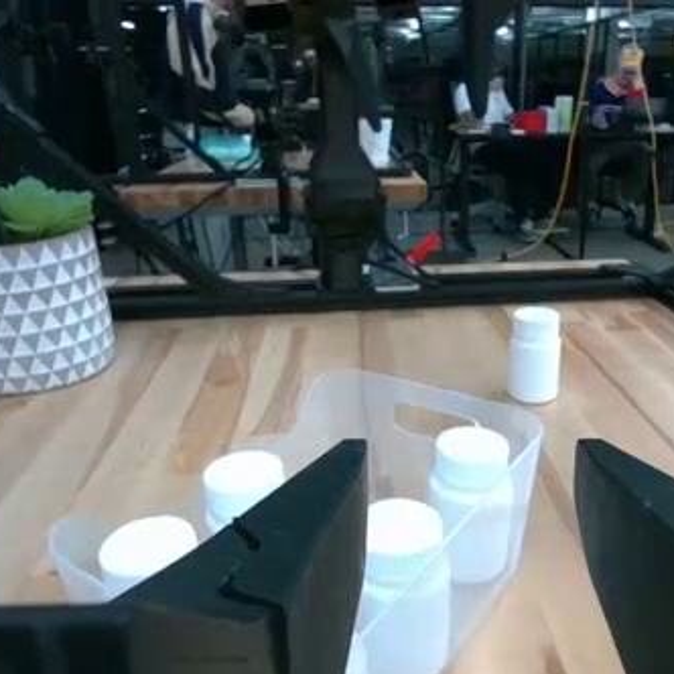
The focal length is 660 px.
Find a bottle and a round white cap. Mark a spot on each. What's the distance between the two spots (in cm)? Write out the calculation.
Bottle: pixel (478, 518), depth ≈ 27.6 cm
Round white cap: pixel (474, 449), depth ≈ 31.7 cm
Offset in the image plane ≈ 2.4 cm
Depth offset = 31.7 − 27.6 = 4.1 cm
Straight-line distance = √(offset in the image plane² + depth offset²) = √(2.4² + 4.1²) = 4.8 cm
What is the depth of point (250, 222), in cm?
166.7
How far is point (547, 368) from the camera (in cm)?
52.1
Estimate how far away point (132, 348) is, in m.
0.655
